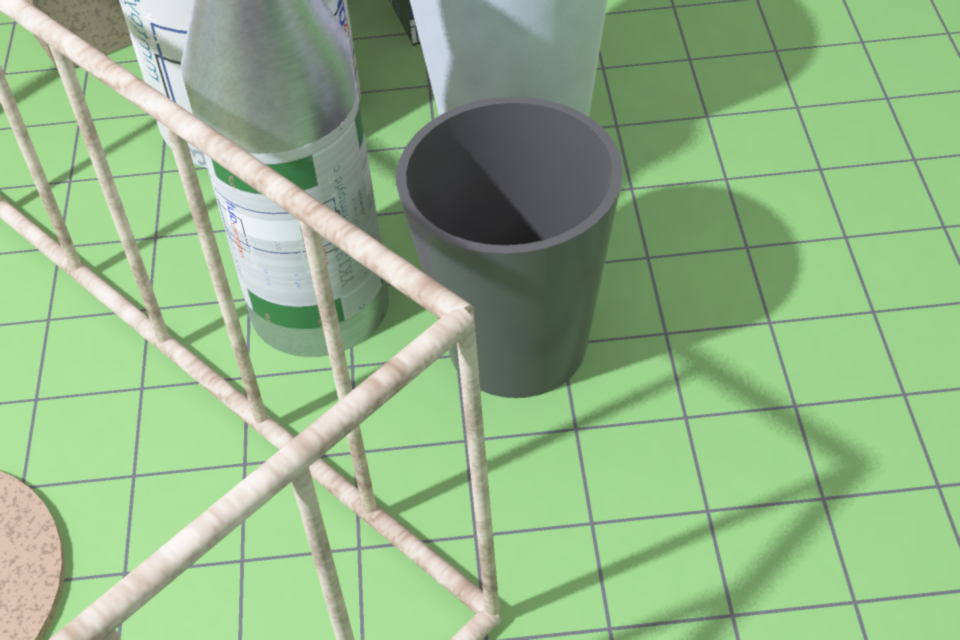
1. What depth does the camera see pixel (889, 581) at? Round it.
0.40 m
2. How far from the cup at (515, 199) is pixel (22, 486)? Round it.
0.18 m
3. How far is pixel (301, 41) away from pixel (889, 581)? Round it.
0.23 m
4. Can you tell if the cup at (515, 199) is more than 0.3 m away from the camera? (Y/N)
Y
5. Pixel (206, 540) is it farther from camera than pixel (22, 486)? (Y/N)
N
